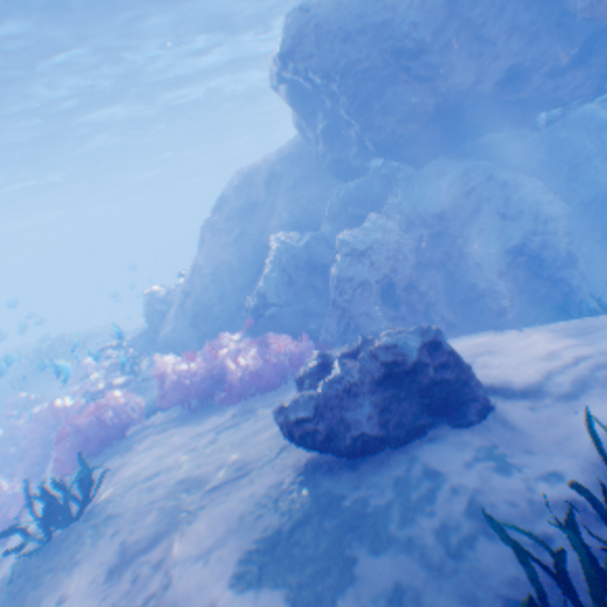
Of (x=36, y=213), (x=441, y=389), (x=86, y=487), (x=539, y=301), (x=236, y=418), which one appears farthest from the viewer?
(x=36, y=213)

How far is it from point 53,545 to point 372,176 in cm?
965

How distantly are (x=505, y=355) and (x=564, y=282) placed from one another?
258 inches

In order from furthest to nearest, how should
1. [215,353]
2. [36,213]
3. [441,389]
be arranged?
[36,213] → [215,353] → [441,389]

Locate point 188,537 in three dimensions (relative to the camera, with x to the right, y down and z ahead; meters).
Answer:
(-1.07, 2.18, 6.64)

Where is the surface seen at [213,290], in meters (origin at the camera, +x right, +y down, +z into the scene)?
(-2.12, -0.37, 16.23)

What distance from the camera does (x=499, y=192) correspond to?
1377cm

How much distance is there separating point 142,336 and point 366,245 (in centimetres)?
1035

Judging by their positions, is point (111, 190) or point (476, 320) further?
point (111, 190)

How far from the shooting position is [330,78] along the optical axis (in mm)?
13005

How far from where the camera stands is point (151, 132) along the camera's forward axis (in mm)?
41772

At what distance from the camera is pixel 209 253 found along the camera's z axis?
1690cm

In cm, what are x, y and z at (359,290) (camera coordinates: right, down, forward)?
(104, -27, 1204)

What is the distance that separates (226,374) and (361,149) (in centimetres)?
608

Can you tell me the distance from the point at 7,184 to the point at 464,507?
4487 centimetres

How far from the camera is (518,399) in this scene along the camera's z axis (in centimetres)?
696

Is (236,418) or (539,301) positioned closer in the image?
(236,418)

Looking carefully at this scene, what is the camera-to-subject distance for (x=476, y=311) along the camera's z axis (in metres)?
13.2

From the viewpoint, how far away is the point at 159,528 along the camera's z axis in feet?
23.2

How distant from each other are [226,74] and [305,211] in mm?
20249

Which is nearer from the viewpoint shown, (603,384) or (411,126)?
(603,384)

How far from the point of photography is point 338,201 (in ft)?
48.0

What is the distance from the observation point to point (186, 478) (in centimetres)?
786
